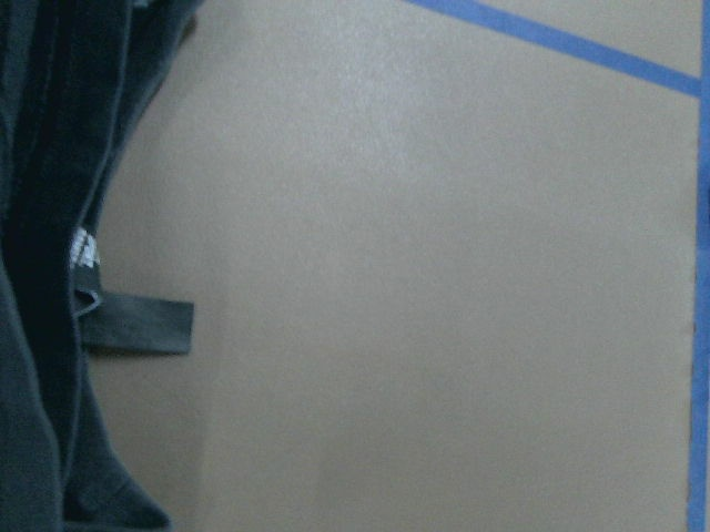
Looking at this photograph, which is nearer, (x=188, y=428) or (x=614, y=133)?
(x=188, y=428)

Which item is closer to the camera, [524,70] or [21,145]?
[21,145]

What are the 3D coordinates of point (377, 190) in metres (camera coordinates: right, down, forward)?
(0.008, -0.028, 0.195)

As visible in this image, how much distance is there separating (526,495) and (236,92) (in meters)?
0.186

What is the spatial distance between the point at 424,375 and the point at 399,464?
0.033 meters

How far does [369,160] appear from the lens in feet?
0.640

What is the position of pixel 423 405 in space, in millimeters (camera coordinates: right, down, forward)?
(25, 52, 189)

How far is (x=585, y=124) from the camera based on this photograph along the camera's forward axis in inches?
8.89

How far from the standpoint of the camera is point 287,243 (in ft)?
0.597

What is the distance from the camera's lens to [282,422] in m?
0.174

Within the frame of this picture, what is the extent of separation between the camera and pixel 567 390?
20.7 cm

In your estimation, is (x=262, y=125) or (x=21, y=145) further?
(x=262, y=125)

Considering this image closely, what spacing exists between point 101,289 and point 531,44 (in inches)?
7.77

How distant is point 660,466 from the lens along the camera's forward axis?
0.214 metres

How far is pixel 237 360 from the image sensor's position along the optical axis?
172mm

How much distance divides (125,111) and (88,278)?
5.6 cm

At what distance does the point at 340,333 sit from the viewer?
7.21 inches

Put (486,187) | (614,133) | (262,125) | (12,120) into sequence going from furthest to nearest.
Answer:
(614,133) > (486,187) > (262,125) > (12,120)

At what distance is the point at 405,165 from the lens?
0.655ft

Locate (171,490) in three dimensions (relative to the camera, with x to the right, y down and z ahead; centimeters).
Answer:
(-5.8, 7.1, 16.1)

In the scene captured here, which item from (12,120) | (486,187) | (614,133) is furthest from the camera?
(614,133)

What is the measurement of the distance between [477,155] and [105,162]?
138 millimetres

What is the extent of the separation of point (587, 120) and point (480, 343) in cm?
11.2
